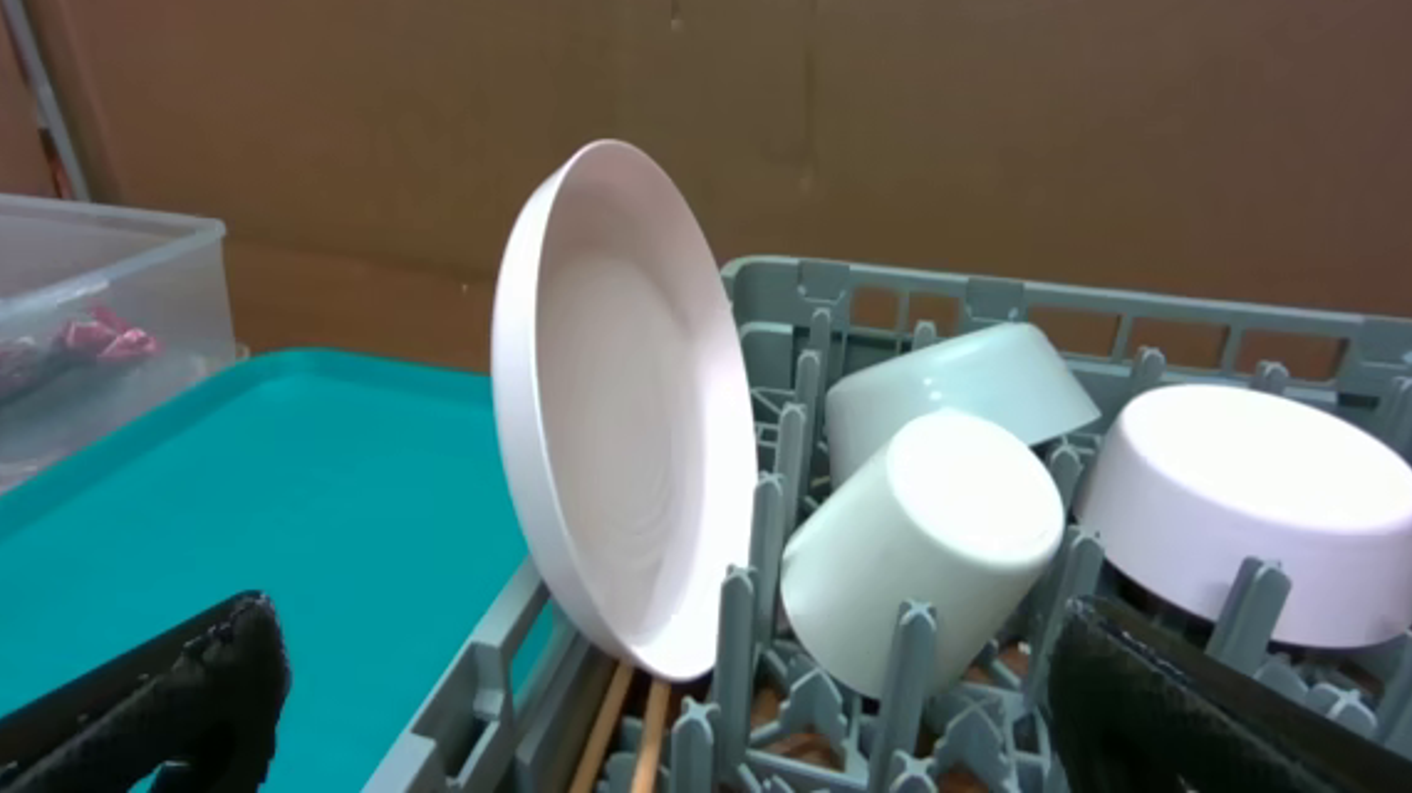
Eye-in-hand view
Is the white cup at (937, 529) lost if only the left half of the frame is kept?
yes
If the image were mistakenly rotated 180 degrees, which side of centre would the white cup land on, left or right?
left
